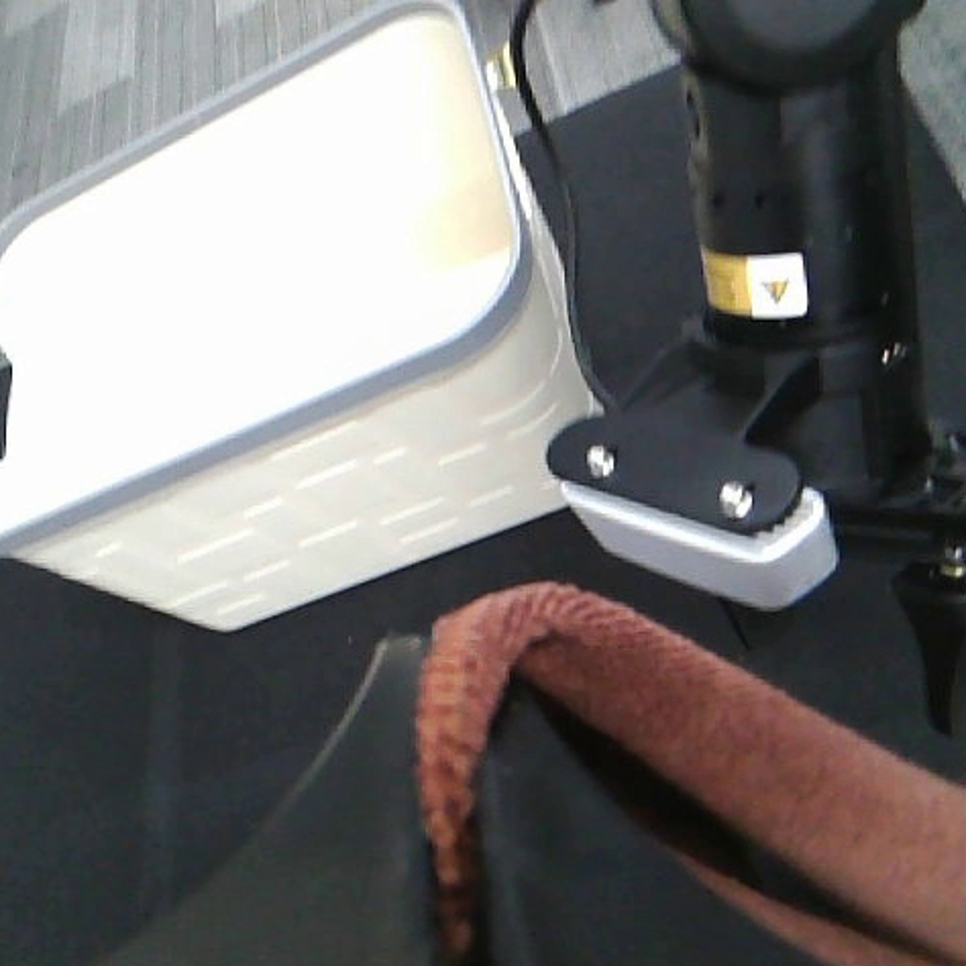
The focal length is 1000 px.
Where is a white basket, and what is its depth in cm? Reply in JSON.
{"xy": [298, 469], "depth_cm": 52.9}
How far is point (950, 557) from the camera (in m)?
0.30
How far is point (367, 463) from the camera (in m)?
0.54
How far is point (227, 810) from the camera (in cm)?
63.6
